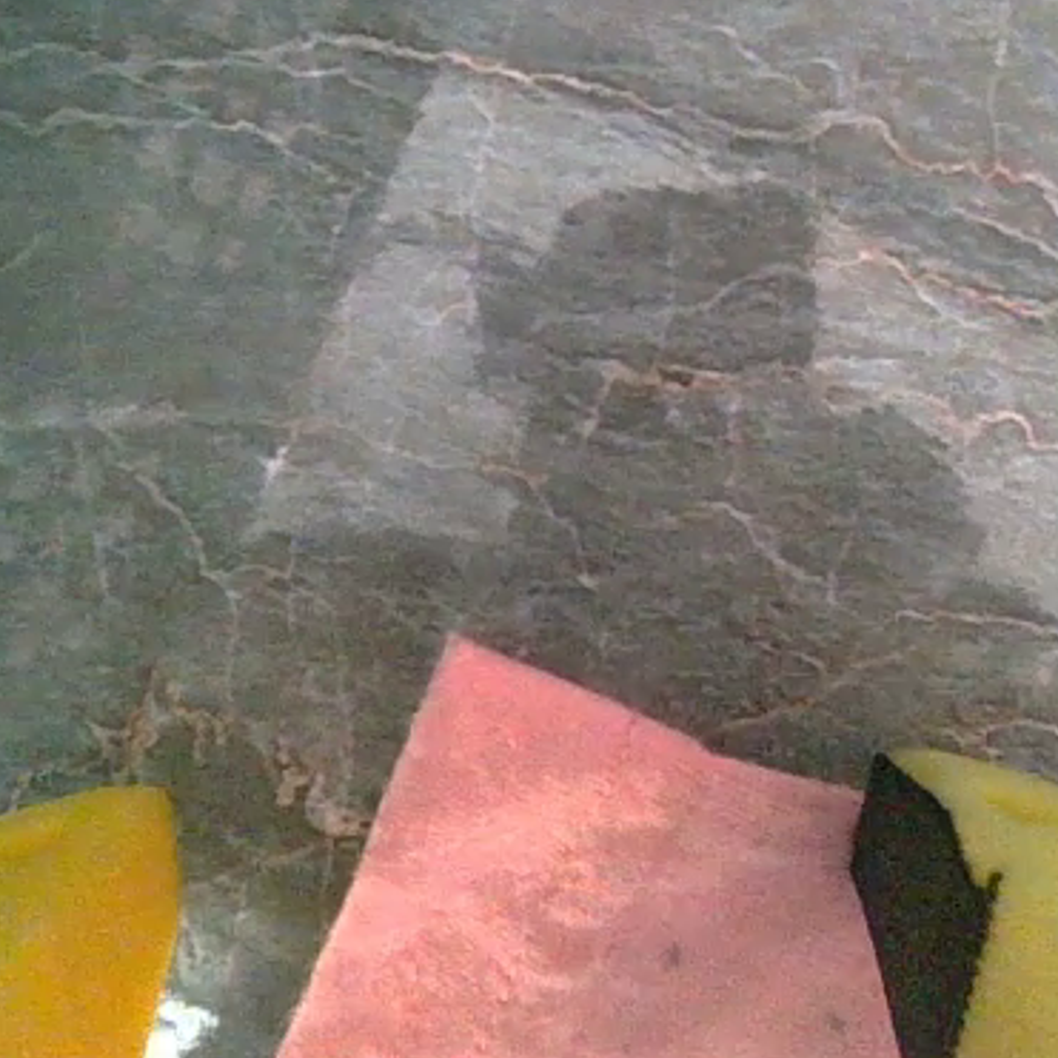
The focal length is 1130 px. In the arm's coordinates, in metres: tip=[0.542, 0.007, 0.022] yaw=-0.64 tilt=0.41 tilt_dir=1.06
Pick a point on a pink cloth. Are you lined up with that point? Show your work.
Pink cloth: at (591, 899)
Where the gripper would land: (522, 794)
Error right in the image ≈ 0.006 m
Error up in the image ≈ -0.009 m
Image right, in the arm's axes = (cos(yaw), sin(yaw)) = (cos(-0.64), sin(-0.64)) = (0.802, -0.597)
Image up, in the arm's axes = (-sin(yaw), cos(yaw)) = (0.597, 0.802)
Move = error right * image right + error up * image up = 0.006 * (0.802, -0.597) + (-0.009) * (0.597, 0.802) = (-0.001, -0.011) m
Target = tip + move = (0.542, 0.007) + (-0.001, -0.011) = (0.541, -0.004) m
Distance to move = sqrt((-0.001)^2 + (-0.011)^2) = 0.011 m
Lined up (within 0.02 m)? 0.011 < 0.02, so yes
